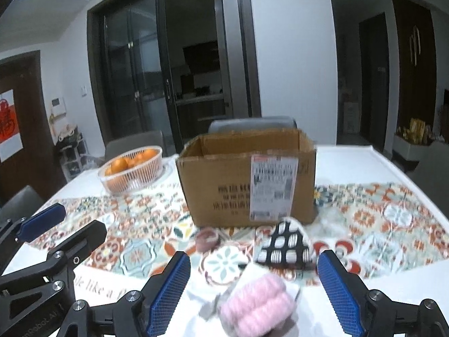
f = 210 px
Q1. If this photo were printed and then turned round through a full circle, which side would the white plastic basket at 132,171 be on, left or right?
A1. Left.

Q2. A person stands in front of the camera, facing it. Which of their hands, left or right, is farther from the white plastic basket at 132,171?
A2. Left.

